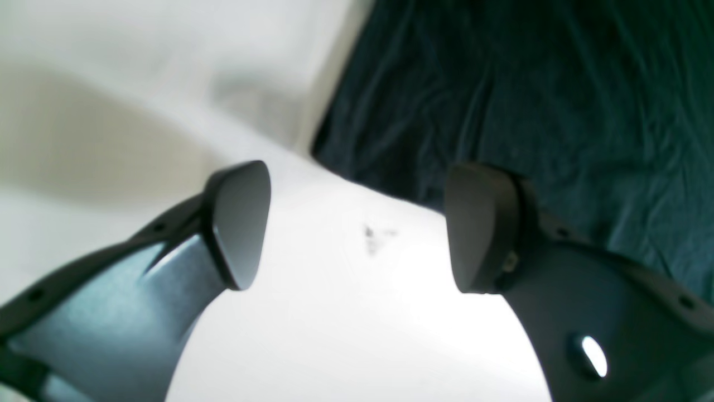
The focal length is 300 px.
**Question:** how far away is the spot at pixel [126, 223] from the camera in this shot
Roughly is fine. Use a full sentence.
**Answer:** Seen from the camera, the spot at pixel [126, 223] lies at a depth of 4 in.

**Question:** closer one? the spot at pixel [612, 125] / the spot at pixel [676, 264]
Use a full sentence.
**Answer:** Of the spot at pixel [676, 264] and the spot at pixel [612, 125], the one nearer the lens is the spot at pixel [612, 125].

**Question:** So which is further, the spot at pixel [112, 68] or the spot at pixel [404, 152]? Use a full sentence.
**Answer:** Of the spot at pixel [112, 68] and the spot at pixel [404, 152], the one sitting further away is the spot at pixel [404, 152].

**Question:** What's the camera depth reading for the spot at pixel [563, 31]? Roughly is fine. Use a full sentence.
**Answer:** The picture puts the spot at pixel [563, 31] at a depth of 7 in.

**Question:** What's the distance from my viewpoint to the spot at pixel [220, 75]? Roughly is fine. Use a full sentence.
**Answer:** The estimated depth of the spot at pixel [220, 75] from the camera is 5 in.

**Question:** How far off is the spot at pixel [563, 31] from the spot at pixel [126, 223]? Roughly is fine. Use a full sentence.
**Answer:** A straight line from the spot at pixel [126, 223] to the spot at pixel [563, 31] would be 10 in long.

